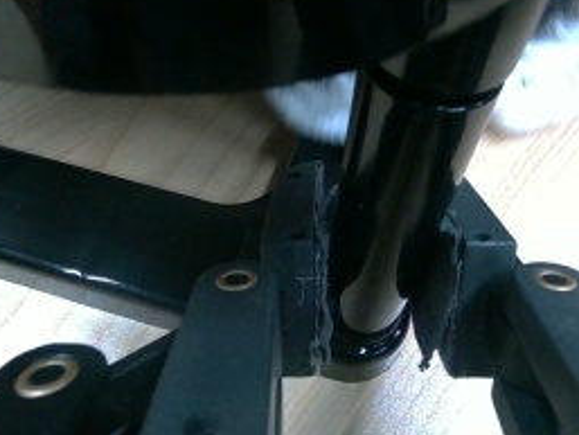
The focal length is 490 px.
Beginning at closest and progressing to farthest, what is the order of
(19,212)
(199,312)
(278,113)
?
(199,312), (19,212), (278,113)

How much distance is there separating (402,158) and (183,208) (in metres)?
0.070

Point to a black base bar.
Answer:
(28, 228)

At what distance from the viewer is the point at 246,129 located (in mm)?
151

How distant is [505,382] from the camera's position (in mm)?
73

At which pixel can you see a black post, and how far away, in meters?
(399, 199), 0.073 meters

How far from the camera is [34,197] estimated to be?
12.4 centimetres

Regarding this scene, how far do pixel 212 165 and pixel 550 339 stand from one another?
0.345 feet

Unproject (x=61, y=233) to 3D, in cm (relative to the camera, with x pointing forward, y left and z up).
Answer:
(11.9, 5.3, -0.4)

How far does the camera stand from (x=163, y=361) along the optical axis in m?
0.069

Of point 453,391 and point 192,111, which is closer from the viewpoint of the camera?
point 453,391

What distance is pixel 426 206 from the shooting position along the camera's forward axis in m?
0.074

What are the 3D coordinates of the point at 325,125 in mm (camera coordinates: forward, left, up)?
(133, -10, 25)

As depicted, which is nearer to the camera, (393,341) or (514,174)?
(393,341)

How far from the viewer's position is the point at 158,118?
0.153 meters

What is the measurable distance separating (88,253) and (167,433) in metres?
0.076

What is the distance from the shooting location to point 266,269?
75 mm

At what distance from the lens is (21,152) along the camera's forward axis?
134 millimetres
